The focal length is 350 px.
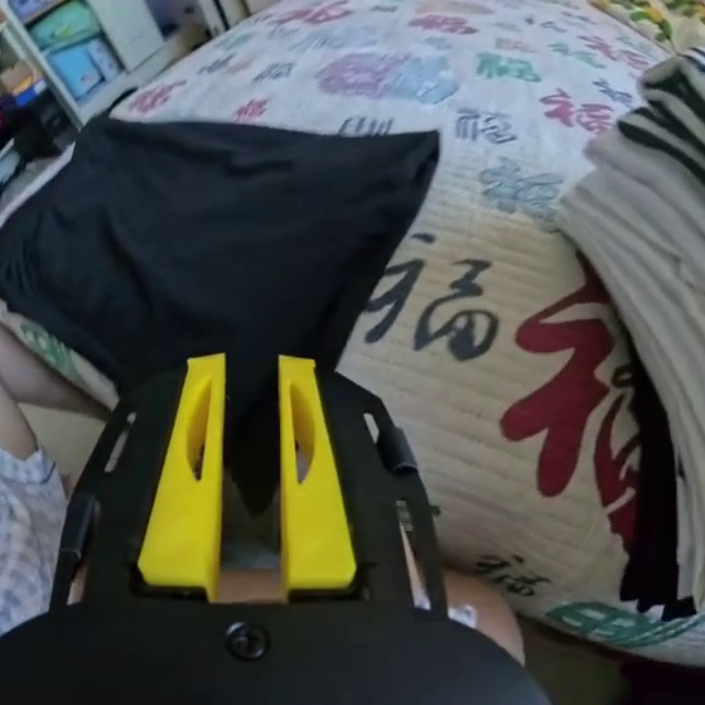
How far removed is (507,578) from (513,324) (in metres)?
0.173

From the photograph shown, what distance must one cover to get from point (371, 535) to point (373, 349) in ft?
0.514

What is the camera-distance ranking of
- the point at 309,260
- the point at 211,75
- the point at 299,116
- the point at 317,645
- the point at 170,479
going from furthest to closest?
the point at 211,75 > the point at 299,116 > the point at 309,260 > the point at 170,479 > the point at 317,645

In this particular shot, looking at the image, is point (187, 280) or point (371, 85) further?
point (371, 85)

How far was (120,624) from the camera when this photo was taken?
1.40 inches

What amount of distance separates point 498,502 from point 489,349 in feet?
0.287

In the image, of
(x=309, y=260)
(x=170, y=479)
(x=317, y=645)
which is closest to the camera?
(x=317, y=645)

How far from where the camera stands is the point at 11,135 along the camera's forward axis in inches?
46.04

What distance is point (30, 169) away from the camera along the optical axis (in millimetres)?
1335

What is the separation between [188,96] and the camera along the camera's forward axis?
43.2cm

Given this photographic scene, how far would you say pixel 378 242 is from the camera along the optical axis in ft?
0.839

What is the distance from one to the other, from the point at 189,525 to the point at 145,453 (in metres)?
0.022

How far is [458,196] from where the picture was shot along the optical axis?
272mm

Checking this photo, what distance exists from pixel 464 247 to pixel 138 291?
10.60 inches

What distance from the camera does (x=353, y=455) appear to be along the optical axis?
0.083m

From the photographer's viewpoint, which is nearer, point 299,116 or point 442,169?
point 442,169

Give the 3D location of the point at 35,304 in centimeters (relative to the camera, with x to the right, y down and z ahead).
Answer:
(-35.0, -6.0, 28.7)

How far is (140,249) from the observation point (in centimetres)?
27.9

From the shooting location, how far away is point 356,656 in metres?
0.042

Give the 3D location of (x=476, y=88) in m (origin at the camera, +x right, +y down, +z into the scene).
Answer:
(0.165, -0.302, 0.351)

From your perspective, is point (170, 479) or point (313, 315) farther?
point (313, 315)

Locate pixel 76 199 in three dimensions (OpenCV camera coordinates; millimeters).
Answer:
(-322, -196, 317)

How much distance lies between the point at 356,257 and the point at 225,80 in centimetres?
43.7
